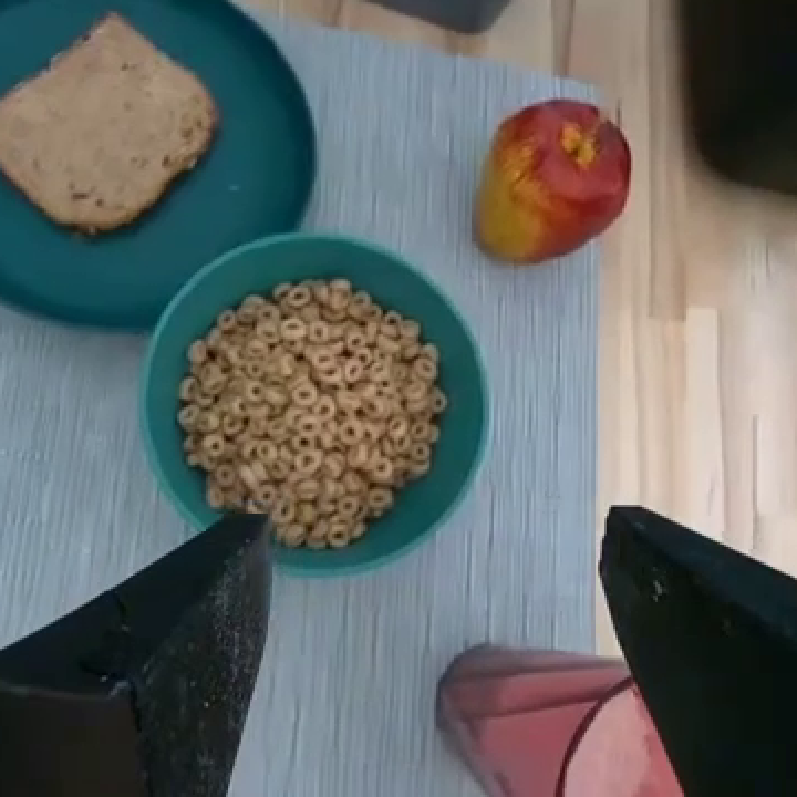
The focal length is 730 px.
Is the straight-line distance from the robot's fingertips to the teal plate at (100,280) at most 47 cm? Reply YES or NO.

YES

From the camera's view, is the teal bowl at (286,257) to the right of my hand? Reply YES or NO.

NO

